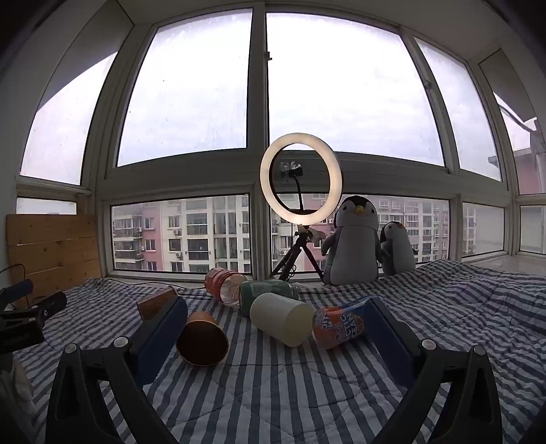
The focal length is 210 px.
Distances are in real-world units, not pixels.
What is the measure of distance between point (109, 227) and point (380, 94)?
4.511ft

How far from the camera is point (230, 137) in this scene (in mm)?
694

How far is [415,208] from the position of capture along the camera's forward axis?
75.6 cm

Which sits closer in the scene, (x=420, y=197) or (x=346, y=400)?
(x=346, y=400)

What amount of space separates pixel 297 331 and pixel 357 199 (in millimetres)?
489

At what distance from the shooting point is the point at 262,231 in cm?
71.3

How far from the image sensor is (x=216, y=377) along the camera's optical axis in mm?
226

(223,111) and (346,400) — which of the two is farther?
(223,111)

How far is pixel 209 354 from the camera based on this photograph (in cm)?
27.1

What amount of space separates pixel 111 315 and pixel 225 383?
0.35 metres

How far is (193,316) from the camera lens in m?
0.30

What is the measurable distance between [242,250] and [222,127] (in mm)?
468

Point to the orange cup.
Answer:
[202,338]

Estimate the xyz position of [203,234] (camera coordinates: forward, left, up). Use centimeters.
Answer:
(76.4, 26.4, 0.9)

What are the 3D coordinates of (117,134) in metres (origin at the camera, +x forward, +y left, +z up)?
(0.660, 0.695, 0.458)

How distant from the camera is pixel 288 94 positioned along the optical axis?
71.4 cm

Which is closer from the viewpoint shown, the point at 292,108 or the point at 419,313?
the point at 419,313

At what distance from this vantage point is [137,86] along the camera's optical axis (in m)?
0.66
